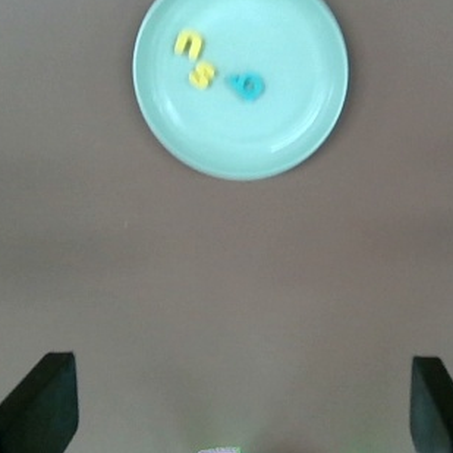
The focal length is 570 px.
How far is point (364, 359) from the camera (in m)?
0.627
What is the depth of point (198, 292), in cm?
61.3
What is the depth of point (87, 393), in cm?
65.4
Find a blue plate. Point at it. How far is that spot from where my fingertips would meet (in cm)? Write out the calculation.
Where the fingertips would meet: pixel (249, 368), depth ≈ 16.4 cm
Blue plate: pixel (264, 27), depth ≈ 52.7 cm
Forward = object depth - fingertip depth = 52.7 - 16.4 = 36.3 cm
Right of the fingertips ≈ -1.0 cm
Down from the fingertips ≈ -18.5 cm
Straight-line distance = √(forward² + right² + down²) = √(36.3² + (-1.0)² + (-18.5)²) = 40.8 cm
